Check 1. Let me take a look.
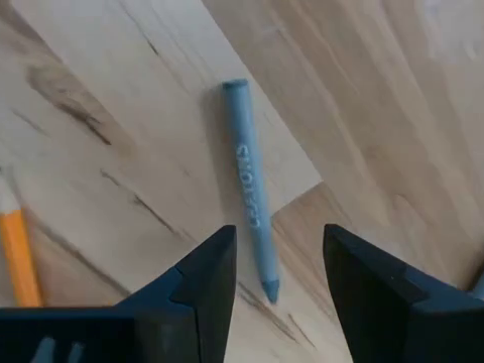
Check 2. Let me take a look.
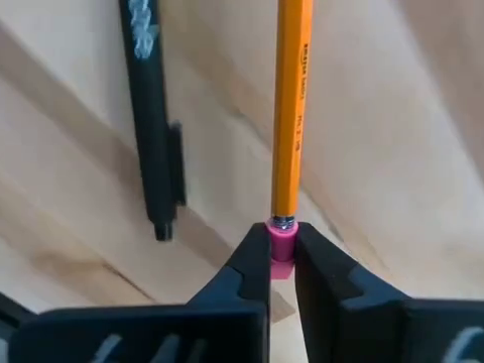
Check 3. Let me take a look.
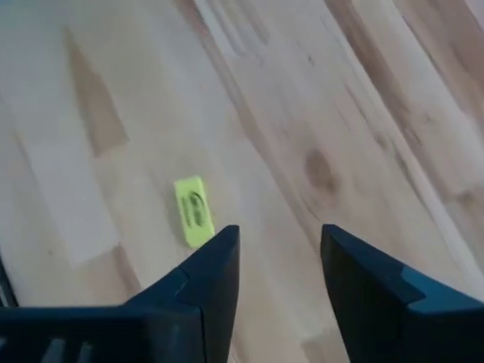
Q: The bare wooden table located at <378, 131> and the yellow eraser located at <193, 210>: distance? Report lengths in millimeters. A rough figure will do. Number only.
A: 146
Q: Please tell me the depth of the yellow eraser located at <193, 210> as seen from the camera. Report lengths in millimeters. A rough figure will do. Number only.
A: 240
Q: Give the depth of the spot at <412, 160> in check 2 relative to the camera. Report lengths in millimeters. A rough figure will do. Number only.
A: 106
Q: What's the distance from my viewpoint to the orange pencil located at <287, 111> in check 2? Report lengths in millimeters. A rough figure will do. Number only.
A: 77
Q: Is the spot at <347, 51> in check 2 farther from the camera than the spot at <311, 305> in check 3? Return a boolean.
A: False
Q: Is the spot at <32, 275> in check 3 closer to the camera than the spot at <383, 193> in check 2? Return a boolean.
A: False
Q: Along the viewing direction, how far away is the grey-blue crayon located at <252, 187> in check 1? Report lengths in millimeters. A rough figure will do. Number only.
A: 115
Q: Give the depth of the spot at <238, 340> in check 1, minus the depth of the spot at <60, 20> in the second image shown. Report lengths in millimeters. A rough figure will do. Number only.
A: 55
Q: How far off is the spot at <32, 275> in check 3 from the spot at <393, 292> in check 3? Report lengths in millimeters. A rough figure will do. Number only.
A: 275
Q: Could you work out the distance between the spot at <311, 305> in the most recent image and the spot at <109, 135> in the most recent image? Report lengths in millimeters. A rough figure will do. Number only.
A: 197
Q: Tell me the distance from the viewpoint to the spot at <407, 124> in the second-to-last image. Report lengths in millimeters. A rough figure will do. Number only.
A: 100
